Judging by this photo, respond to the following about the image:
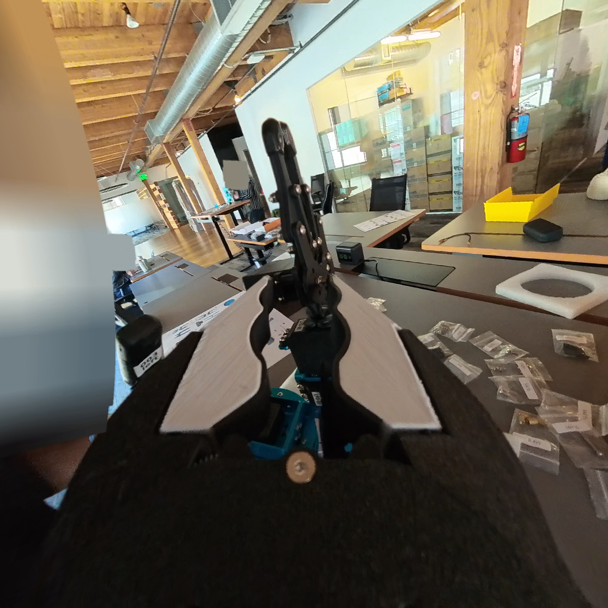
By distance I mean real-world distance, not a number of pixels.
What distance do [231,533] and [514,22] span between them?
2841 mm

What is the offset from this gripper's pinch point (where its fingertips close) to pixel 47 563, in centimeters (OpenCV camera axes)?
(-4.2, 5.9, -11.0)

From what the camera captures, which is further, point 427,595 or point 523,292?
point 523,292

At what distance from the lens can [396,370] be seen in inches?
3.05

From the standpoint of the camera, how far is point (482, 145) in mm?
2055

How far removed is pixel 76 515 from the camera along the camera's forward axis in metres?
0.048

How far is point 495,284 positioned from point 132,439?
0.623 meters

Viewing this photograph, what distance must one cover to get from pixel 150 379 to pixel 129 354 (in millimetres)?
247

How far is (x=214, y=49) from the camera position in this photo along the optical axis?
10.248ft

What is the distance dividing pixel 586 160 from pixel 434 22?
3.413 meters

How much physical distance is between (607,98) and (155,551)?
6.942 m

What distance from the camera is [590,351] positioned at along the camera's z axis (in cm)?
33.4

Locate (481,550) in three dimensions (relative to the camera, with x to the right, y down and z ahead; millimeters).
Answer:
(29, 40, 41)

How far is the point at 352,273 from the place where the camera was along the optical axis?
760 mm

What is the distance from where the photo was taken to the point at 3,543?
180 millimetres

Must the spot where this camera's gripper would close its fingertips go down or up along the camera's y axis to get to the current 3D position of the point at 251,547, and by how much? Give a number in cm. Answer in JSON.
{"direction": "down", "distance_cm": 5.5}

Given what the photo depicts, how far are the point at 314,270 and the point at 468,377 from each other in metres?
0.328

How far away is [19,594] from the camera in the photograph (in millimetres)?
175

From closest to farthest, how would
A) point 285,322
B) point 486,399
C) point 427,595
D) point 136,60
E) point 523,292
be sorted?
point 427,595 → point 486,399 → point 523,292 → point 285,322 → point 136,60

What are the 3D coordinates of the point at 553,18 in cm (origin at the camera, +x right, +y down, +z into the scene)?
(236.9, -270.8, 242.0)

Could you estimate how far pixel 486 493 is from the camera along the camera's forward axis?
51 mm

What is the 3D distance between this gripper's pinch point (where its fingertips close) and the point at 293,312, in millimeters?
503

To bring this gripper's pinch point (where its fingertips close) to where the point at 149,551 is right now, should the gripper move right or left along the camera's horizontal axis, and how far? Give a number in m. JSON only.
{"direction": "left", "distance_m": 0.024}

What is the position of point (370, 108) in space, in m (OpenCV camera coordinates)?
(1.072, -3.150, 4.103)

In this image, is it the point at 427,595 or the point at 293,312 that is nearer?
the point at 427,595

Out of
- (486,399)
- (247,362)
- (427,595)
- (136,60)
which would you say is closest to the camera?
(427,595)
